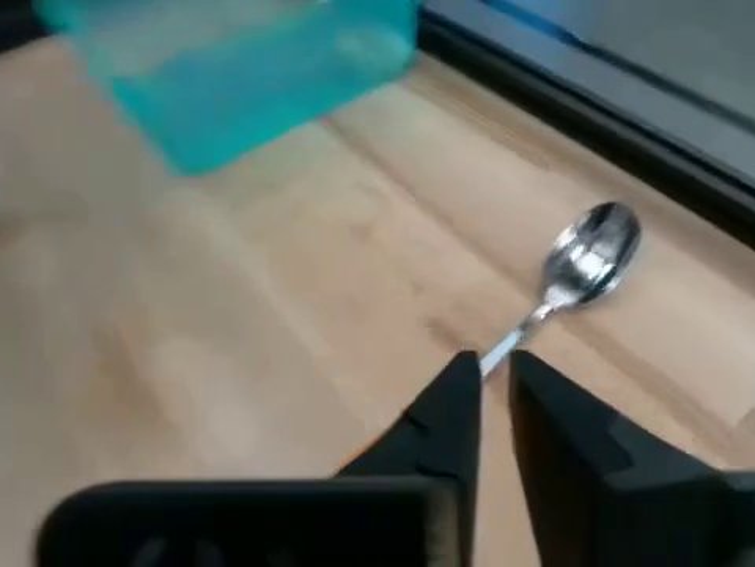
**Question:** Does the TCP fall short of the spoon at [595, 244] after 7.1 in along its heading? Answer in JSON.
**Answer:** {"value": false}

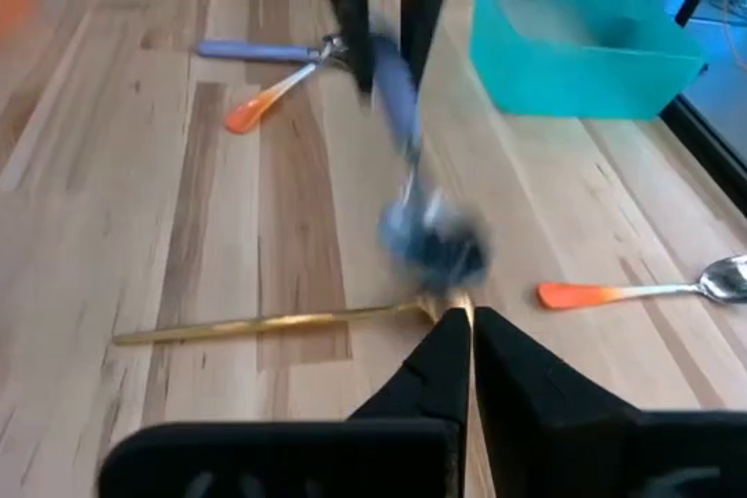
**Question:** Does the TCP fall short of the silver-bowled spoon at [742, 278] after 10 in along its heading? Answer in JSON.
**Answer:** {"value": false}

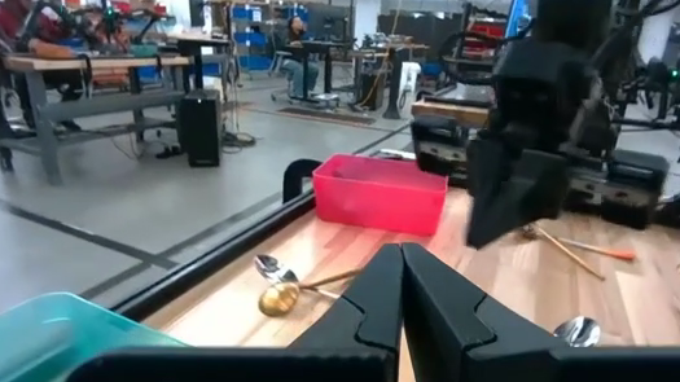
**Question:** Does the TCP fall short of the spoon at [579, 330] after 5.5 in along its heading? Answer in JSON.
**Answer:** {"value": true}

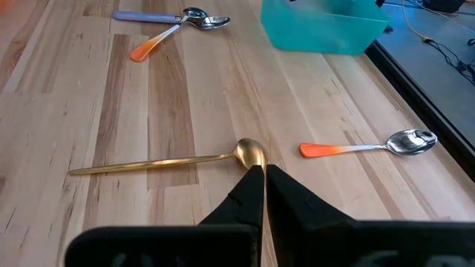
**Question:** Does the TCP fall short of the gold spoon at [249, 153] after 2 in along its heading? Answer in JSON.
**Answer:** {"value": true}

